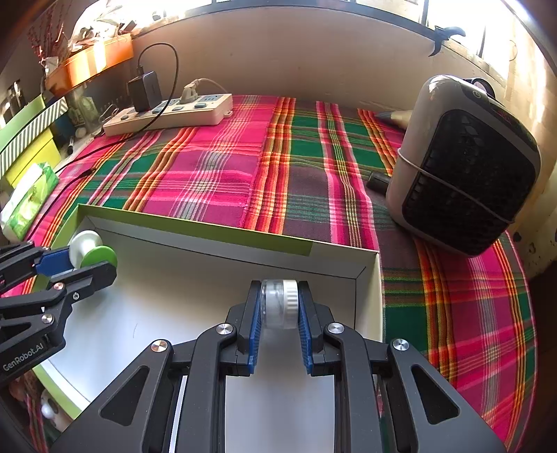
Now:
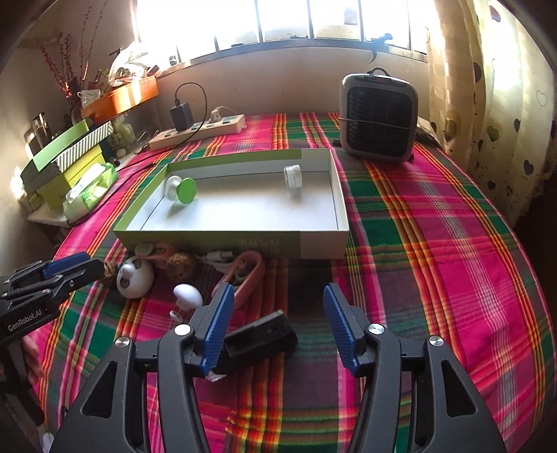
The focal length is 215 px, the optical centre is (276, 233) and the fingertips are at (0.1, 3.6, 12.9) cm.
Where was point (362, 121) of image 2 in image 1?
[443, 182]
